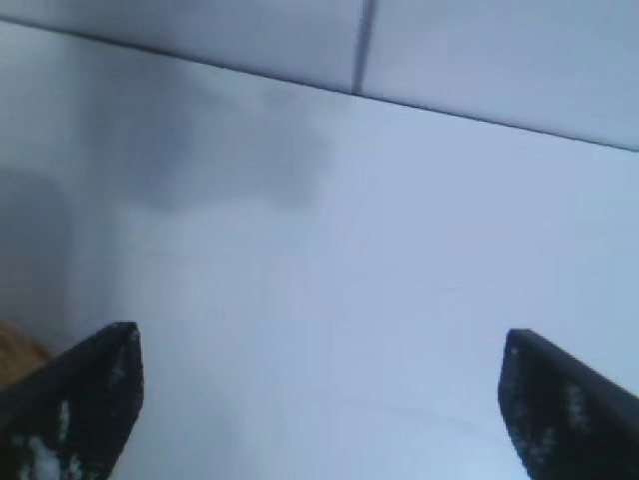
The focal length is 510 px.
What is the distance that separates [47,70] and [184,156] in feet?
0.32

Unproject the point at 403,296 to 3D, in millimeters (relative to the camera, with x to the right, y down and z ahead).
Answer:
(48, 40, 303)

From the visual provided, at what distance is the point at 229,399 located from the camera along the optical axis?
0.29 meters

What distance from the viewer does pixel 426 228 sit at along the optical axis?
307 millimetres

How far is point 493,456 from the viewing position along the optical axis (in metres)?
0.29

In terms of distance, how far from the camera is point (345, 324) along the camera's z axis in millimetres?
301

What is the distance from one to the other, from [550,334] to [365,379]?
0.11 meters

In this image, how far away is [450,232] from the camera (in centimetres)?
30.6

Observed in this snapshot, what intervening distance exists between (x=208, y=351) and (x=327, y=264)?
0.283ft

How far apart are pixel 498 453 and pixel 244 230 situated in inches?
7.66

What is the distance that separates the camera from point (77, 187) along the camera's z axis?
0.993 feet

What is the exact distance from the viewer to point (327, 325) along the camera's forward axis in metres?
0.30

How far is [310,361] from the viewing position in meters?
0.30

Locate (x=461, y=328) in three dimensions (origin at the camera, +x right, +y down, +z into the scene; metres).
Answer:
(0.081, 0.058, 0.301)

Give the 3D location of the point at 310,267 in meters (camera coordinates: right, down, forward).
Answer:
(-0.008, 0.023, 0.305)

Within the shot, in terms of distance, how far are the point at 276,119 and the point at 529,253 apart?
0.17 meters

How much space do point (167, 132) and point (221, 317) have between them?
0.12m

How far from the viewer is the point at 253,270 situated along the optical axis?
304mm
